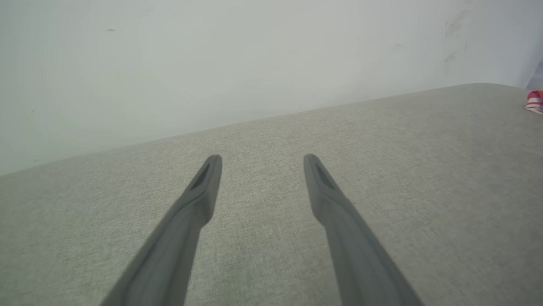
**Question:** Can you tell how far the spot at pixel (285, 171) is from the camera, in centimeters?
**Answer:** 22.7 cm

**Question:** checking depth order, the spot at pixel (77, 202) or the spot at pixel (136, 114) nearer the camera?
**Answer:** the spot at pixel (77, 202)

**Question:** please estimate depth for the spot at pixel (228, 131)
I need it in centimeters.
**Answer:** 33.0 cm

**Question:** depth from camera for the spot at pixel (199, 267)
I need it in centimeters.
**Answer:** 14.5 cm

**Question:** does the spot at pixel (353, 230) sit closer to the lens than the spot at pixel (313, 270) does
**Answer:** yes

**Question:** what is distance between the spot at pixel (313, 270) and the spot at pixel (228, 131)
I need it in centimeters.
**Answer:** 24.0 cm

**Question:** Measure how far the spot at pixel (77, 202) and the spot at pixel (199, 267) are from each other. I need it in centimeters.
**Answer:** 17.3 cm

